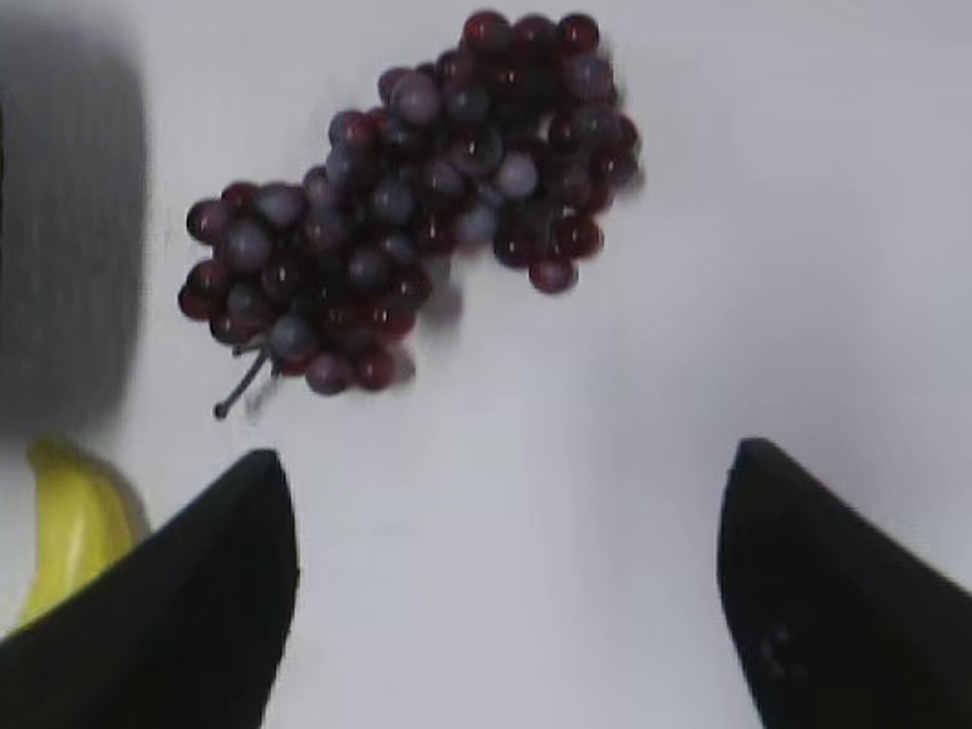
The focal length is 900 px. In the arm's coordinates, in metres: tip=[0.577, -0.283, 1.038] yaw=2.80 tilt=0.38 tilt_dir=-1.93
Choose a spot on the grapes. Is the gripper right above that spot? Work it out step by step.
Grapes: at (414, 193)
Going straight down, the gripper lands at: (499, 372)
Gap right in the image ≈ -0.028 m
Gap up in the image ≈ 0.064 m
Image right, in the arm's axes = (cos(yaw), sin(yaw)) = (cos(2.80), sin(2.80)) = (-0.942, 0.335)
Image up, in the arm's axes = (-sin(yaw), cos(yaw)) = (-0.335, -0.942)
Move = gap right * image right + gap up * image up = -0.028 * (-0.942, 0.335) + 0.064 * (-0.335, -0.942) = (0.005, -0.070) m
New position = tip + move = (0.577, -0.283) + (0.005, -0.070) = (0.582, -0.353) m
Distance to move = sqrt(0.005^2 + (-0.070)^2) = 0.070 m
Lined up (within 0.02 m)? 0.070 >= 0.02, so no
